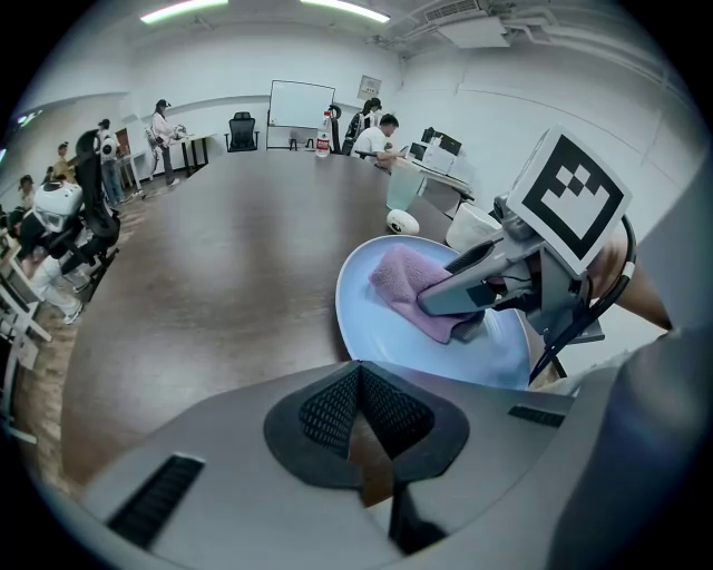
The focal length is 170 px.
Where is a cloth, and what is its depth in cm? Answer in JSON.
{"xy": [402, 278], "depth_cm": 17.1}
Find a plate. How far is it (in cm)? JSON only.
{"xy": [373, 324], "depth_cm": 16.5}
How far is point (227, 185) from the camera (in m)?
0.34
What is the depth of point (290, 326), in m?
0.15
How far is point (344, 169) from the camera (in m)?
0.61
